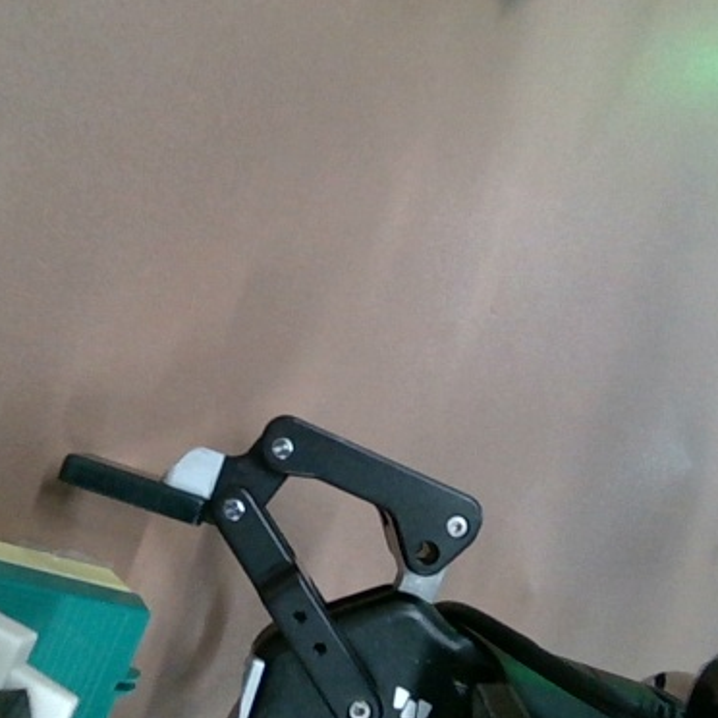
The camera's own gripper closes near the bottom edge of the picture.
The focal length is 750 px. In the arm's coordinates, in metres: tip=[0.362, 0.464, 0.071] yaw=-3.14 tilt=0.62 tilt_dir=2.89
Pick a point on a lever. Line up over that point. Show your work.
Lever: at (0, 666)
Spot straight below the gripper: (129, 581)
Error right in the picture ≈ -0.048 m
Error up in the picture ≈ 0.017 m (measured in the arm's xy plane; from this camera angle, the point appears below the landing spot)
Picture right, in the arm's axes = (cos(yaw), sin(yaw)) = (cos(-3.14), sin(-3.14)) = (-1.000, -0.002)
Picture up, in the arm's axes = (-sin(yaw), cos(yaw)) = (0.002, -1.000)
Move = error right * picture right + error up * picture up = -0.048 * (-1.000, -0.002) + 0.017 * (0.002, -1.000) = (0.048, -0.017) m
Target = tip + move = (0.362, 0.464) + (0.048, -0.017) = (0.410, 0.447) m
Distance to move = sqrt(0.048^2 + (-0.017)^2) = 0.051 m
Lined up before the move (within 0.02 m)? 0.051 >= 0.02, so no
